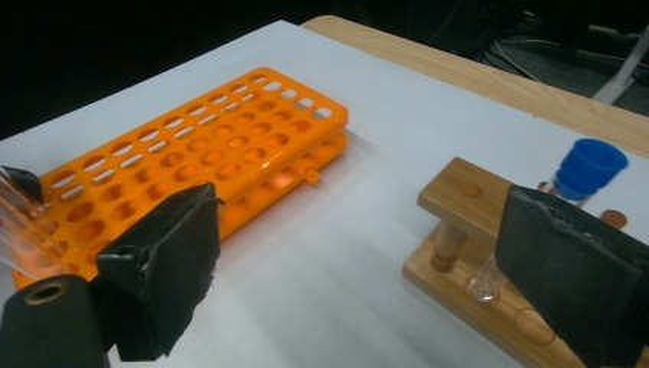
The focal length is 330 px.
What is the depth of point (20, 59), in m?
0.877
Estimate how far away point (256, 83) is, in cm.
31.2
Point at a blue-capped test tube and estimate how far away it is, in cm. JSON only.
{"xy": [593, 163], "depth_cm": 11.1}
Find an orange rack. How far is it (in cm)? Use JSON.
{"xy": [248, 140], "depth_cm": 25.8}
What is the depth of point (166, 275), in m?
0.065
